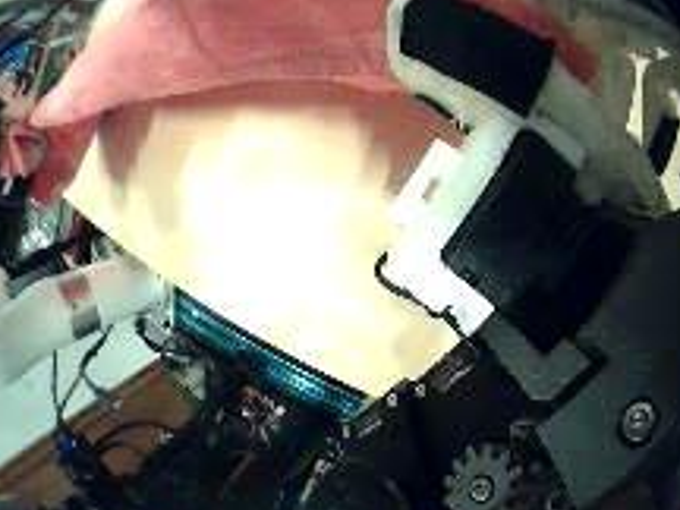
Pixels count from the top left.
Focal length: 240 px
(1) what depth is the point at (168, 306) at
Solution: ~32.7 cm
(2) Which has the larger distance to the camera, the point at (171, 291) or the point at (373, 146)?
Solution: the point at (171, 291)
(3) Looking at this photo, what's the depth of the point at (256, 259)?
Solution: ~20.4 cm
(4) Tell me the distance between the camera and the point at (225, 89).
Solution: ~17.5 cm
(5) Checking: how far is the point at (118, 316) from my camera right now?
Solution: ~24.1 cm
